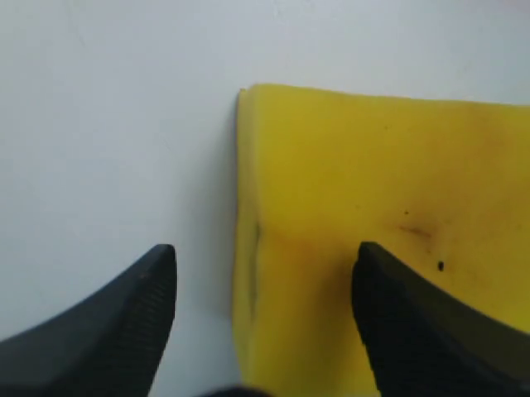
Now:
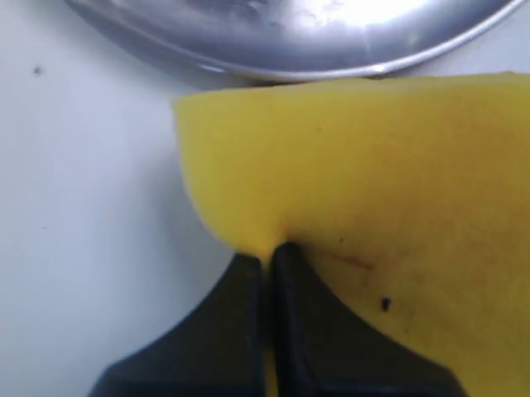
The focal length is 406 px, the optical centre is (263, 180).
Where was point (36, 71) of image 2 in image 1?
out of view
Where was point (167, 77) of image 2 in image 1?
out of view
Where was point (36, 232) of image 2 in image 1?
out of view
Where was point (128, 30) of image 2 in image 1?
out of view
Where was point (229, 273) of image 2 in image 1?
on the gripper
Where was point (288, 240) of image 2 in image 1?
moved
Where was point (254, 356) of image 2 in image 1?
on the gripper
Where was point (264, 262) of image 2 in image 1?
on the gripper
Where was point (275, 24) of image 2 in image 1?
out of view
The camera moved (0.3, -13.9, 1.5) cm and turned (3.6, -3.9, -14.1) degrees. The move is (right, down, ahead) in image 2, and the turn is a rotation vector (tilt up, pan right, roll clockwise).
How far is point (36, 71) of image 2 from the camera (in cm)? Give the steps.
Same point in image 1: out of view, so can't triangulate
Depth ≈ 15.1 cm
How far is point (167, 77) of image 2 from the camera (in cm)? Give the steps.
Same point in image 1: out of view, so can't triangulate
Depth ≈ 15.3 cm
